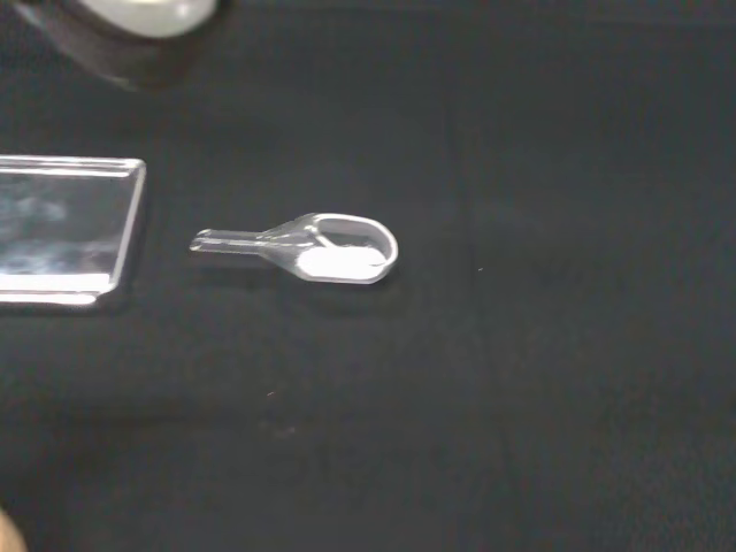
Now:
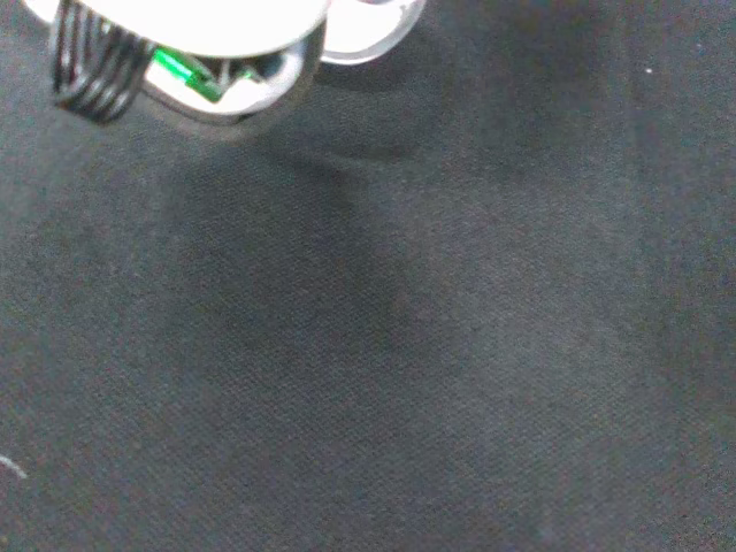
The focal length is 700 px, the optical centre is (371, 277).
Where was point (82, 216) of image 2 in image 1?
[293, 346]
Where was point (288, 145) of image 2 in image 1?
[356, 310]
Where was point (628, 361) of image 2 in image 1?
[487, 371]
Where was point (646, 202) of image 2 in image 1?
[489, 315]
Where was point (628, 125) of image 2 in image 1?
[479, 286]
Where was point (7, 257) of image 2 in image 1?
[273, 363]
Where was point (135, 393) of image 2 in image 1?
[328, 400]
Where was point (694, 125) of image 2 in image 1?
[504, 282]
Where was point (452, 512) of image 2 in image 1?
[435, 424]
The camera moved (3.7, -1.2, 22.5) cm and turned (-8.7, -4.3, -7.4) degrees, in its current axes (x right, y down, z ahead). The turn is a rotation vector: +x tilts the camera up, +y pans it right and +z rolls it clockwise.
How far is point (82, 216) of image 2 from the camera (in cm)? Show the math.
In image 1: (293, 346)
Lens distortion: small
Corrected for the turn = (293, 346) rotated by (8.7, 4.3, 7.4) degrees = (345, 232)
Shift in x = 345 - 82 = 263 px
Pixels from centre = 345 - 371 = -26 px
Depth = (focal length * move right - pixels from centre * move ahead) / shift = (700 * 3.7 - (-26) * 22.5) / 263 = (2590 - (-585)) / 263 = 3175 / 263 = 12.1 cm
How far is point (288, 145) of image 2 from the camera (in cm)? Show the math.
In image 1: (356, 310)
Lens distortion: small
Corrected for the turn = (356, 310) rotated by (8.7, 4.3, 7.4) degrees = (411, 205)
Shift in x = 411 - 288 = 123 px
Pixels from centre = 411 - 371 = 40 px
Depth = (focal length * move right - pixels from centre * move ahead) / shift = (700 * 3.7 - 40 * 22.5) / 123 = (2590 - 900) / 123 = 1690 / 123 = 13.7 cm
